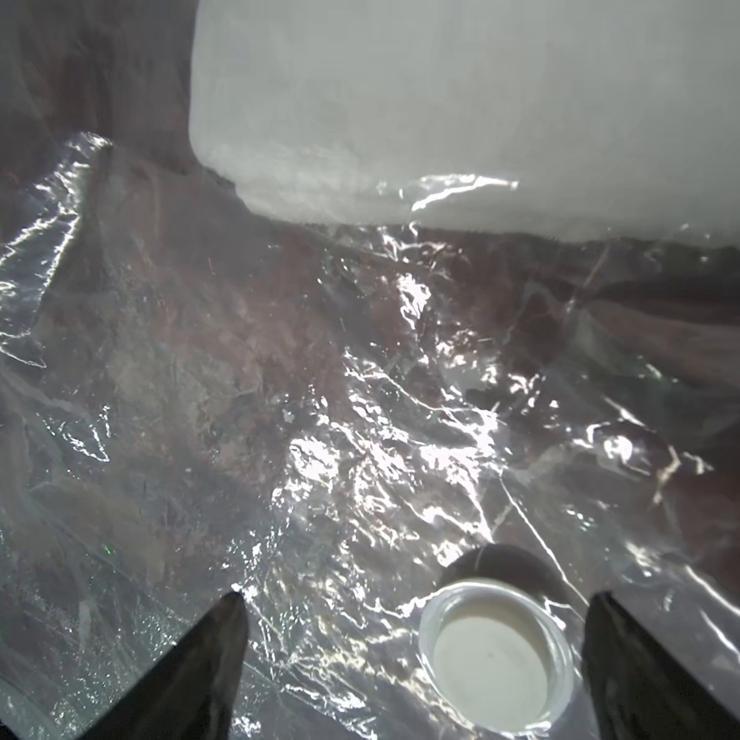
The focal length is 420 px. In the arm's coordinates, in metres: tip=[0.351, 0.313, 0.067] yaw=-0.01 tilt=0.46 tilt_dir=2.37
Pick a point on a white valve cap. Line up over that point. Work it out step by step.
White valve cap: pixel (496, 661)
Where the gripper would land: (477, 490)
Offset right in the image ≈ 0.011 m
Offset up in the image ≈ -0.061 m
Image right, in the arm's axes = (cos(yaw), sin(yaw)) = (cos(-0.01), sin(-0.01)) = (1.000, -0.010)
Image up, in the arm's axes = (-sin(yaw), cos(yaw)) = (0.010, 1.000)
Move = offset right × image right + offset up × image up = 0.011 × (1.000, -0.010) + (-0.061) × (0.010, 1.000) = (0.010, -0.061) m
New position = tip + move = (0.351, 0.313) + (0.010, -0.061) = (0.361, 0.252) m
Distance to move = √(0.010² + (-0.061)²) = 0.062 m
Lined up to begin with (within 0.02 m)? 0.062 ≥ 0.02, so no
